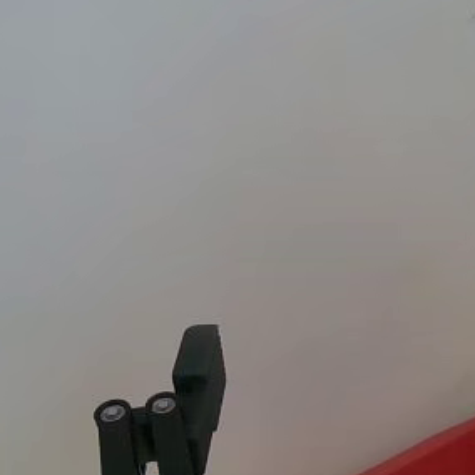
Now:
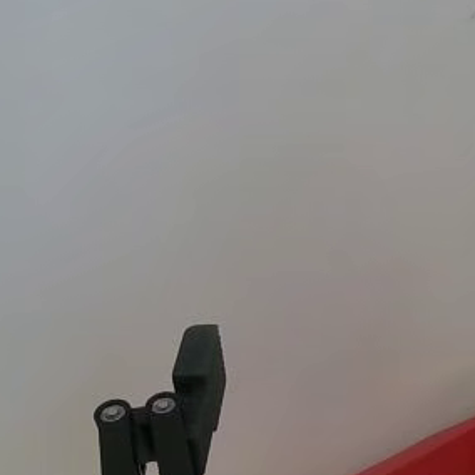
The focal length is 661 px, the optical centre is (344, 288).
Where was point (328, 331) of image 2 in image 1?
[329, 332]
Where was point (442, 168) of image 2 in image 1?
[443, 168]
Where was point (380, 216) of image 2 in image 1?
[381, 216]
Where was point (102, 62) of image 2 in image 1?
[104, 63]
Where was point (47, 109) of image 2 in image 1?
[49, 109]
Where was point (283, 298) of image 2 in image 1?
[284, 298]
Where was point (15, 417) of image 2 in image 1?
[17, 416]
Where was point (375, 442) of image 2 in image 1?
[376, 442]
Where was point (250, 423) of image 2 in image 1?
[251, 423]
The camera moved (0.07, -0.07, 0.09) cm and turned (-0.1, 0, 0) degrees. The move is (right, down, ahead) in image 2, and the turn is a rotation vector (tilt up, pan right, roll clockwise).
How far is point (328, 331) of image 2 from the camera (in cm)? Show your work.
Same point in image 1: (329, 332)
Lens distortion: small
With the camera's turn undone = (329, 332) rotated by (0.1, 0, 0) degrees = (329, 331)
Shift in x = 329 − 328 = 1 px, too small to triangulate
Depth by eye ≈ 52.5 cm
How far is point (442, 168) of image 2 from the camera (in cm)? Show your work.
Same point in image 1: (443, 168)
Lens distortion: small
With the camera's turn undone = (443, 168) rotated by (0.1, 0, 0) degrees = (443, 167)
Shift in x = 443 − 442 = 1 px, too small to triangulate
Depth by eye ≈ 53.8 cm
